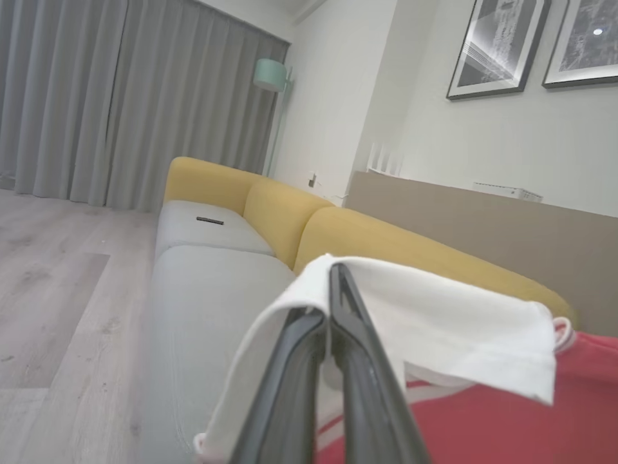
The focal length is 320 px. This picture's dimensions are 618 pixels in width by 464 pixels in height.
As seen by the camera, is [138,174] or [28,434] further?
[138,174]

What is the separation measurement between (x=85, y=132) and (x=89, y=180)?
0.434m

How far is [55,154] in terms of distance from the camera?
9.629 feet

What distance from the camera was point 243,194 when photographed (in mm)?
2724

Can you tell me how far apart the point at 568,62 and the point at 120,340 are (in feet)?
6.574

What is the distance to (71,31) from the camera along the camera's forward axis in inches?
109.44

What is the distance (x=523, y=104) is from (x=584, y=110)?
25.9 centimetres

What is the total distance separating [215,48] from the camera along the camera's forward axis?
10.683 ft

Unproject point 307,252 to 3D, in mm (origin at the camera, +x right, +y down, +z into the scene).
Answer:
(-7, 99, 1535)

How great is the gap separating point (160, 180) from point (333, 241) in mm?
2626

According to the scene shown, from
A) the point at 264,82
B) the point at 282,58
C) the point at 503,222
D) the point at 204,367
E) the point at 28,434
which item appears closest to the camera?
the point at 204,367

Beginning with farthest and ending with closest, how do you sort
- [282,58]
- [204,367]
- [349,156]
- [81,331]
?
1. [282,58]
2. [349,156]
3. [81,331]
4. [204,367]

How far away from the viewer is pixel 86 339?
1.173m

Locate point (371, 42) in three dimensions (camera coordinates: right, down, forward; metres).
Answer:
(0.384, -1.162, 1.939)

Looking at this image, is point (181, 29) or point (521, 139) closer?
point (521, 139)

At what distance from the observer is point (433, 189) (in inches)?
50.77

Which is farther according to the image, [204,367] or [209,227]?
[209,227]

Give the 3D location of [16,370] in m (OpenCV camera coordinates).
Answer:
(-0.896, 0.422, 0.947)

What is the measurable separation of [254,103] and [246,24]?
2.494ft

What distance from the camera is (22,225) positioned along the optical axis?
6.952 feet

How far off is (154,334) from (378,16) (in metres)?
2.078

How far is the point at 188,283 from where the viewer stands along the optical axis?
1022mm

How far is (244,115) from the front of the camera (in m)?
3.508
